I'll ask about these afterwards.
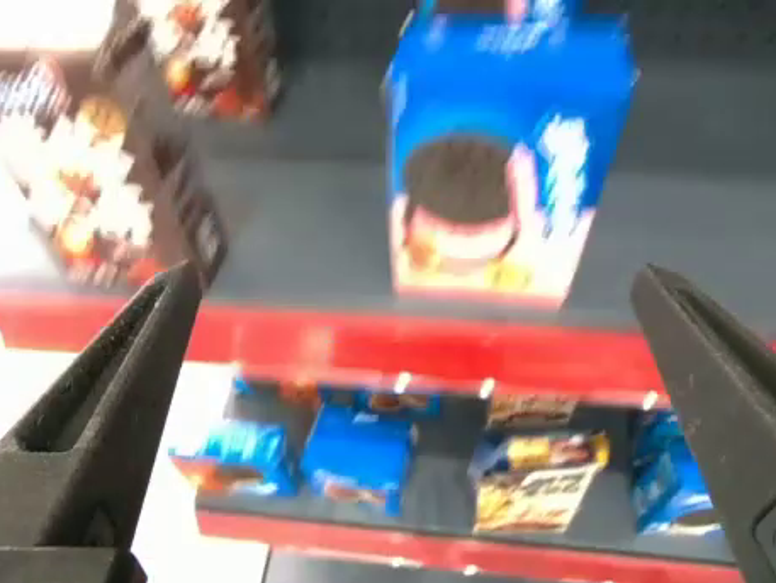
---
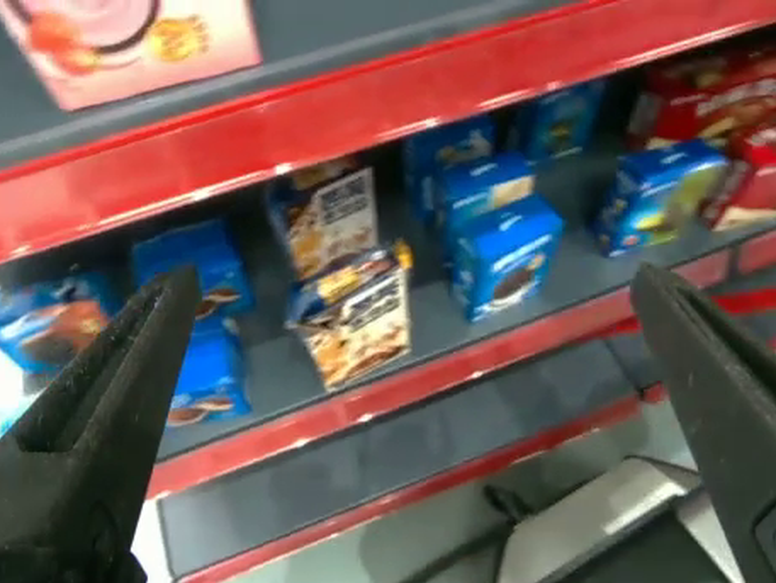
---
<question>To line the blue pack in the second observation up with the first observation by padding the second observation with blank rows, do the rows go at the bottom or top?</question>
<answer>top</answer>
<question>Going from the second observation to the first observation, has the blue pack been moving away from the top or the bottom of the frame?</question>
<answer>the top</answer>
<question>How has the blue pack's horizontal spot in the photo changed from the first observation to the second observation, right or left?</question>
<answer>right</answer>
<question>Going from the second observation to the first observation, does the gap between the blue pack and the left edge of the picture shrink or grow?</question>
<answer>shrink</answer>
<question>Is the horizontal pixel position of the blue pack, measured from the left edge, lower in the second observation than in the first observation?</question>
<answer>no</answer>
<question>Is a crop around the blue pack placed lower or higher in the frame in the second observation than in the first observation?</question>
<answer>higher</answer>
